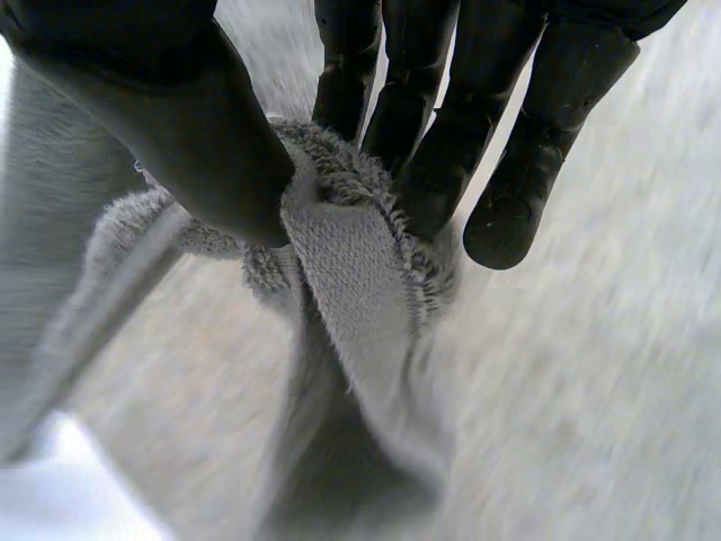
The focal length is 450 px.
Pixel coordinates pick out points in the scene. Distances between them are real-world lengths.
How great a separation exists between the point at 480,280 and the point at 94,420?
702 millimetres

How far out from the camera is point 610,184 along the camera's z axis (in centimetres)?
60.2

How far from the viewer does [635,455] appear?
46.1cm

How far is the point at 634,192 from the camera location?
0.584m

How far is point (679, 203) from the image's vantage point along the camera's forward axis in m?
0.555

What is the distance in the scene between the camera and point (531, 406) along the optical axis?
520mm

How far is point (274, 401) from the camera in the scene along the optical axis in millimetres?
654

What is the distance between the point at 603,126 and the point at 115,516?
0.876 m

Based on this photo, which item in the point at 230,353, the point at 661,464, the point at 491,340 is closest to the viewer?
the point at 661,464

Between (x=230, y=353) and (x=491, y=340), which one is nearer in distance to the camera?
(x=491, y=340)

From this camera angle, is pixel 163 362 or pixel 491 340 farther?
pixel 163 362

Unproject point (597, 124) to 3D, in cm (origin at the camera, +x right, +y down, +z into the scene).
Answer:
(35.5, -21.0, 64.8)

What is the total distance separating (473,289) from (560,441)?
214 mm

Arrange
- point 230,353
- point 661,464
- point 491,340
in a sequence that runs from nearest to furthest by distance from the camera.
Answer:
point 661,464 < point 491,340 < point 230,353

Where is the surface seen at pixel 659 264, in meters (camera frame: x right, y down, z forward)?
(0.368, -0.003, 0.533)

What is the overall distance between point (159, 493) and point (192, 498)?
6.4cm

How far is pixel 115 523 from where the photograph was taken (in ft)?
1.912

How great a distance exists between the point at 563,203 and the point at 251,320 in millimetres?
510

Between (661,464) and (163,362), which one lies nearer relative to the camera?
(661,464)

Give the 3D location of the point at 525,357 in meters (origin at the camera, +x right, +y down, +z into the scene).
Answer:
(0.209, 0.112, 0.546)

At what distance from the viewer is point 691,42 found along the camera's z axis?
0.648 metres

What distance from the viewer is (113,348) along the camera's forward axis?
33.06 inches

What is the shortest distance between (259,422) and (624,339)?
49.5cm
